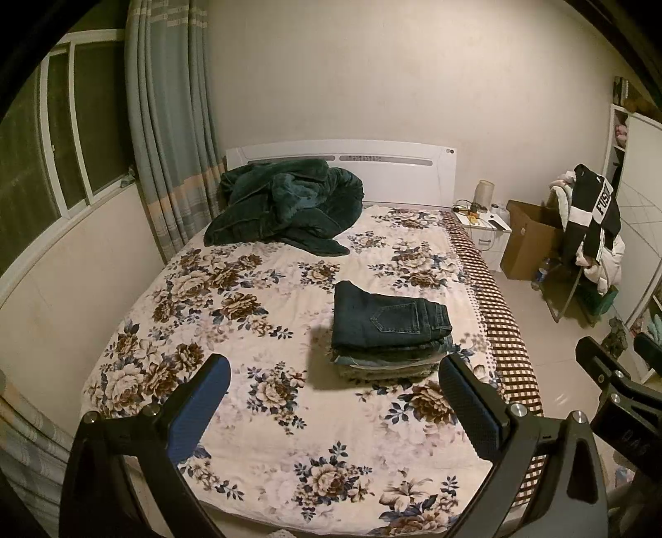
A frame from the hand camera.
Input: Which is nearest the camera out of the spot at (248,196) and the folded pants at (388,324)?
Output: folded pants at (388,324)
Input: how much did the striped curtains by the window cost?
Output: can't tell their price from a photo.
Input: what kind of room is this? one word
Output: bedroom
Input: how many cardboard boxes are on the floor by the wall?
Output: just one
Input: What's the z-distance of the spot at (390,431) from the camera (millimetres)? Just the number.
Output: 558
